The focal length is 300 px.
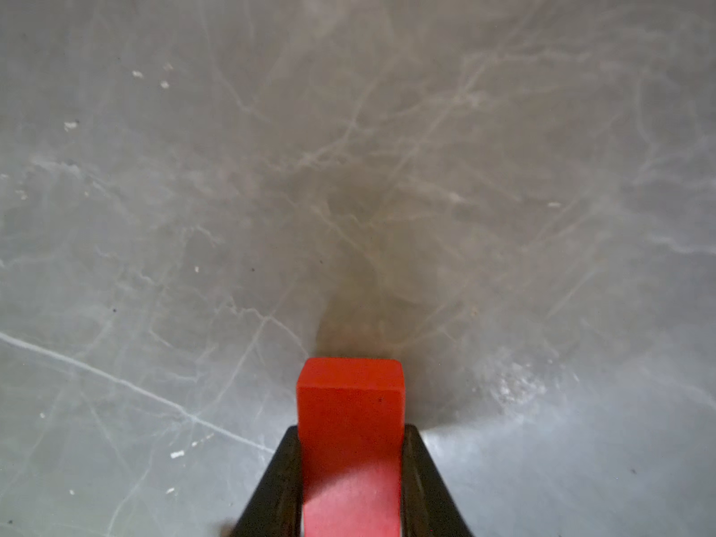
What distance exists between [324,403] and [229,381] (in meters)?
0.045

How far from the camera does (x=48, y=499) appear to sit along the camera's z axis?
127 millimetres

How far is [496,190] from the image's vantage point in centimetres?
8.8

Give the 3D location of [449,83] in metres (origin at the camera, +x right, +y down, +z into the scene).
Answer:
(0.025, -0.047, 0.084)

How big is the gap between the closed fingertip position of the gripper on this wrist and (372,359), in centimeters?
2.6

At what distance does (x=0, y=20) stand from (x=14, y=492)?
17.6cm

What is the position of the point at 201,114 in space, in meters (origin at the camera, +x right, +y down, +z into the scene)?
(-0.049, -0.044, 0.092)

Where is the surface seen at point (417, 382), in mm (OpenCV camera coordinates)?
(19, 35, 101)

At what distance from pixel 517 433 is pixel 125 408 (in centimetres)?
14.3

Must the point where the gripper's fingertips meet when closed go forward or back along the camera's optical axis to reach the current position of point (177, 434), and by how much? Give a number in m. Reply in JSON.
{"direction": "forward", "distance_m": 0.018}

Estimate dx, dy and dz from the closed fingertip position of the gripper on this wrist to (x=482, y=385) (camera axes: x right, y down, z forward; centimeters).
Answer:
(4.3, -1.6, 0.3)

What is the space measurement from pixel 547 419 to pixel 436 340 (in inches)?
1.66

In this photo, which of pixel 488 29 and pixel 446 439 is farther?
pixel 446 439

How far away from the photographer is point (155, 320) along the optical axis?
10.5cm

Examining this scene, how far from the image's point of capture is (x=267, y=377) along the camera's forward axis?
0.345 feet

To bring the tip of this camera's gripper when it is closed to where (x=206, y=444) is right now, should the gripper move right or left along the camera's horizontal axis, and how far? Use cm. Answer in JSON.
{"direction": "left", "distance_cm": 5.5}

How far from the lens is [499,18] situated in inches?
3.18

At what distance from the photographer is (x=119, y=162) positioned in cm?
9.6

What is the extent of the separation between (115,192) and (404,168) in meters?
0.096

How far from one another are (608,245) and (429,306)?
5.1 cm

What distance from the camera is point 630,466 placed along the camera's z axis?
98 mm

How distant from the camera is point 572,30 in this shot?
80mm

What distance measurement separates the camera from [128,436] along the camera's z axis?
11.6cm
